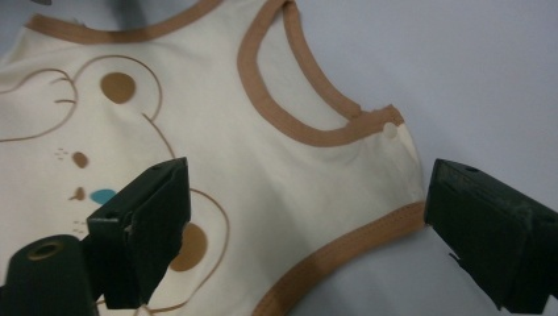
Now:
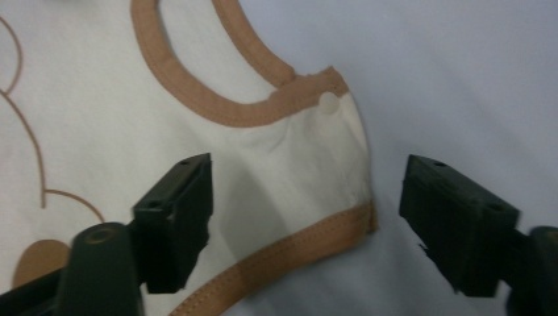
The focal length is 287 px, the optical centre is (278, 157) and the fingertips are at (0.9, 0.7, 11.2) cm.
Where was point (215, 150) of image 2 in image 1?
[304, 163]
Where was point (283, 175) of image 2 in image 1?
[357, 181]
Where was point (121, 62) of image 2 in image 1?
[231, 100]
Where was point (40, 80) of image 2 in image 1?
[174, 112]
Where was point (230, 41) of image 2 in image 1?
[311, 86]
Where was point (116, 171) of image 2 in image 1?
[231, 176]
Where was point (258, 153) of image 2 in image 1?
[338, 165]
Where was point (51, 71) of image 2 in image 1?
[182, 105]
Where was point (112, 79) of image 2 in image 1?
[225, 112]
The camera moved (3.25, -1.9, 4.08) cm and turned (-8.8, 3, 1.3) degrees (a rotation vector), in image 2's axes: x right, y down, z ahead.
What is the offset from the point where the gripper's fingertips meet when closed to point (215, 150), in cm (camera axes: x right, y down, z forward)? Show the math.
Match in image 1: (304, 163)
Lens distortion: small
With the camera's turn undone = (304, 163) rotated by (8.8, -3, -1.3) degrees = (289, 118)
Parallax in x = 289 - 215 = 74 px
Pixels from centre = 289 - 278 = 11 px
Depth = (focal length · move right - pixels from centre · move ahead) / parallax = (287 · 3.25 - 11 · 4.08) / 74 = (932.75 - 44.88) / 74 = 887.87 / 74 = 12.0 cm
Right of the camera = (x - centre x) · depth / focal length = (215 - 278) · 12.0 / 287 = -2.6 cm
Down from the camera = (y - centre y) · depth / focal length = (150 - 157) · 12.0 / 287 = -0.3 cm
From the fingertips = (right, down, depth) - fingertips = (-2.6, -0.3, 12.0) - (0.9, 0.7, 11.2) = (-3.5, -1.0, 0.8) cm
If I closed now, would that point be between the fingertips? maybe
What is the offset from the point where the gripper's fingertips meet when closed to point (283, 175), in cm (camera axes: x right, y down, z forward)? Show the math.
Match in image 1: (357, 181)
Lens distortion: small
With the camera's turn undone = (357, 181) rotated by (8.8, -3, -1.3) degrees = (341, 135)
Parallax in x = 341 - 283 = 58 px
Pixels from centre = 341 - 278 = 63 px
Depth = (focal length · move right - pixels from centre · move ahead) / parallax = (287 · 3.25 - 63 · 4.08) / 58 = (932.75 - 257.04) / 58 = 675.71 / 58 = 11.7 cm
Right of the camera = (x - centre x) · depth / focal length = (283 - 278) · 11.7 / 287 = 0.2 cm
Down from the camera = (y - centre y) · depth / focal length = (175 - 157) · 11.7 / 287 = 0.7 cm
From the fingertips = (right, down, depth) - fingertips = (0.2, 0.7, 11.7) - (0.9, 0.7, 11.2) = (-0.7, 0.0, 0.5) cm
If I closed now, would that point be between the fingertips? yes
